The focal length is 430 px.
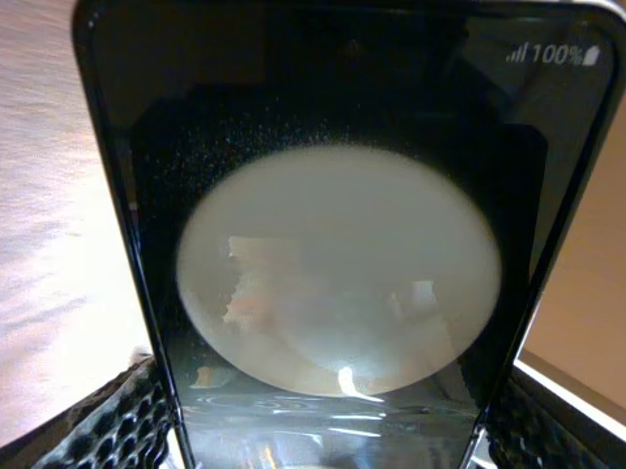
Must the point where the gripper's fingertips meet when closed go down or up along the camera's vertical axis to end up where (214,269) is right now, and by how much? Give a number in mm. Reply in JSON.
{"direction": "up", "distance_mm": 28}

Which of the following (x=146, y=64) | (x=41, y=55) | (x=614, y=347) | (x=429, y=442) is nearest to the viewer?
(x=146, y=64)

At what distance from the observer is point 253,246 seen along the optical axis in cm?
7.1

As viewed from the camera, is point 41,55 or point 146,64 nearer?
point 146,64

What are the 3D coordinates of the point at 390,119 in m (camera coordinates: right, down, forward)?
(0.011, -0.016, 0.060)

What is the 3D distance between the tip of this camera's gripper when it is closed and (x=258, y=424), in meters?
0.019

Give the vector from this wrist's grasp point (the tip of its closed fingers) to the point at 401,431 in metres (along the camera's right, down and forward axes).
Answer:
(0.016, 0.011, 0.000)

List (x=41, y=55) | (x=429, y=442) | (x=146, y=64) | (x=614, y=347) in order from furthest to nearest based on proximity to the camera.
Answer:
1. (x=614, y=347)
2. (x=41, y=55)
3. (x=429, y=442)
4. (x=146, y=64)

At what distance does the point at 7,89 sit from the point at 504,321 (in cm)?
15.1

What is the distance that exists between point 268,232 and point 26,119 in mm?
115

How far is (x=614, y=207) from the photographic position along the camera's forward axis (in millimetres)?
724

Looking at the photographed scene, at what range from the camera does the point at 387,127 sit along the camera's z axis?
0.060 meters

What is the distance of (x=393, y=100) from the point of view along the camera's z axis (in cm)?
5.8

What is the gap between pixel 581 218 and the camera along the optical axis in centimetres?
76.0

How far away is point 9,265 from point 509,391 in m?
0.168

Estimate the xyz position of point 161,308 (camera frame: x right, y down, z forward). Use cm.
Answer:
(-2.8, 1.3, 7.9)

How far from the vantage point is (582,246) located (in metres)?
0.772

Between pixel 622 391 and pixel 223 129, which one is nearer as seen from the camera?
pixel 223 129

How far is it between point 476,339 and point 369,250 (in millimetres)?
29

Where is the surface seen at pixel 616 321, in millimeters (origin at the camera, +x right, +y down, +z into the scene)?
(583, 167, 774)

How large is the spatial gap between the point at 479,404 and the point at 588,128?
0.060 meters

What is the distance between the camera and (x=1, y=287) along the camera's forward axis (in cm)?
15.9

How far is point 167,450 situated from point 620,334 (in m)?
0.938

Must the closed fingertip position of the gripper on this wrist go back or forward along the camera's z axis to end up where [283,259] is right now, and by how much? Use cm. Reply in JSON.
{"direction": "back", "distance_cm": 2.3}

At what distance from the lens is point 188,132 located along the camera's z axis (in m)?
0.062

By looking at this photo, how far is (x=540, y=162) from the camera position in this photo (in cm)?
6.1

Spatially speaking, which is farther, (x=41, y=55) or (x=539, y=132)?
(x=41, y=55)
